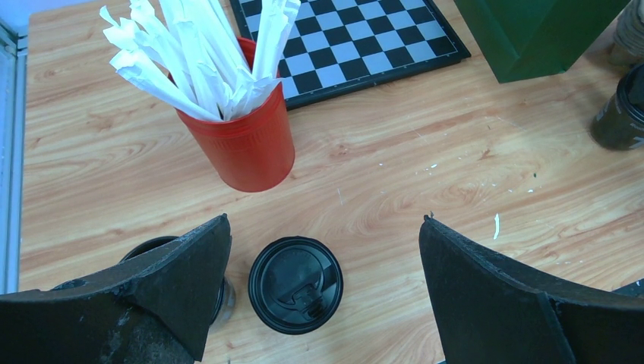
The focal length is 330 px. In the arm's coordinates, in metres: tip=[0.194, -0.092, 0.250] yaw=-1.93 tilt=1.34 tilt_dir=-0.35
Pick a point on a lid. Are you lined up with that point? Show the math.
Lid: pixel (296, 284)
Where the gripper would land if lowered vertically: (329, 288)
Gap right in the picture ≈ -0.033 m
Gap up in the picture ≈ 0.003 m
Picture right, in the arm's axes = (cos(yaw), sin(yaw)) = (cos(-1.93), sin(-1.93)) = (-0.352, -0.936)
Picture up, in the arm's axes = (-sin(yaw), cos(yaw)) = (0.936, -0.352)
Move = gap right × picture right + gap up × picture up = -0.033 × (-0.352, -0.936) + 0.003 × (0.936, -0.352) = (0.014, 0.030) m
New position = tip + move = (0.194, -0.092) + (0.014, 0.030) = (0.208, -0.062) m
Distance to move = √(0.014² + 0.030²) = 0.033 m
Lined up (within 0.02 m)? 0.033 ≥ 0.02, so no
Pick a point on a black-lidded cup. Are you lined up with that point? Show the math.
Black-lidded cup: pixel (618, 121)
Where the gripper would land if lowered vertically: (329, 288)
Gap right in the picture ≈ 0.354 m
Gap up in the picture ≈ 0.199 m
Picture right, in the arm's axes = (cos(yaw), sin(yaw)) = (cos(-1.93), sin(-1.93)) = (-0.352, -0.936)
Picture up, in the arm's axes = (-sin(yaw), cos(yaw)) = (0.936, -0.352)
Move = gap right × picture right + gap up × picture up = 0.354 × (-0.352, -0.936) + 0.199 × (0.936, -0.352) = (0.062, -0.401) m
New position = tip + move = (0.194, -0.092) + (0.062, -0.401) = (0.256, -0.493) m
Distance to move = √(0.062² + (-0.401)²) = 0.406 m
Lined up (within 0.02 m)? 0.406 ≥ 0.02, so no
